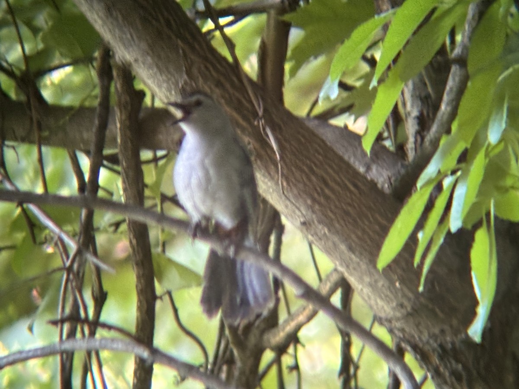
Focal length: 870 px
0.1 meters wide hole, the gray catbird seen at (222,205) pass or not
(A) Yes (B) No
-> A
